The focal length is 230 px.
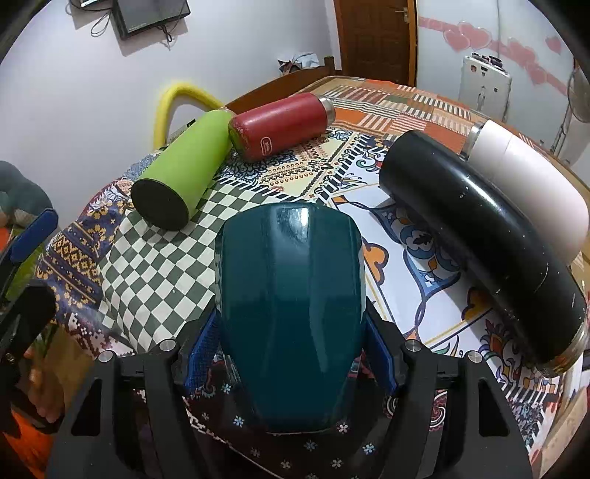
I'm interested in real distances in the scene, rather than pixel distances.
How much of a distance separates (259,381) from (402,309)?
0.327 ft

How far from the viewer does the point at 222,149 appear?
0.23 metres

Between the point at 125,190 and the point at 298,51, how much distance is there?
2040 millimetres

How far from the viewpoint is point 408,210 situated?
154 mm

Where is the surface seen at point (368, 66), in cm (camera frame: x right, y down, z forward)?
(89.6, -198.7, 185.7)

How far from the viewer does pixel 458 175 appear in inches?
4.23

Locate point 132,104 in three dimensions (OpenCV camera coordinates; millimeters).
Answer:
(-776, -698, 770)

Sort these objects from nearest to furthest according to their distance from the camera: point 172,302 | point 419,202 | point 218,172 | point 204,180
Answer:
1. point 419,202
2. point 172,302
3. point 204,180
4. point 218,172

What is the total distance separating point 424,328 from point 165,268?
20.4cm

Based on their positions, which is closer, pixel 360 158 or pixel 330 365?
pixel 330 365

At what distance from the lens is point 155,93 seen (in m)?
0.84

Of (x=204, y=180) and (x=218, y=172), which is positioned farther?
(x=218, y=172)

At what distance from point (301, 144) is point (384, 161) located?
0.477ft

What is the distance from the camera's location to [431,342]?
109 millimetres

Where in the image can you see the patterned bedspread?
(424, 228)

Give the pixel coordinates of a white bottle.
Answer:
(527, 184)

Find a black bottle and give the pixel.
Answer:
(490, 236)

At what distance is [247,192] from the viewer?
0.724ft

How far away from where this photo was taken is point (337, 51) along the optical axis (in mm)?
1898

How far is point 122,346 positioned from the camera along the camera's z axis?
146mm

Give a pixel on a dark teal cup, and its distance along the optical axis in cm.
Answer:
(291, 295), 7.3 cm
